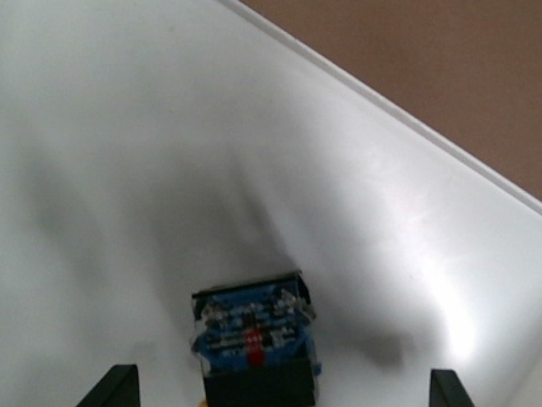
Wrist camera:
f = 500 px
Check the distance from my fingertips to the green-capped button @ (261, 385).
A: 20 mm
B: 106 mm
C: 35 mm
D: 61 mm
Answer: A
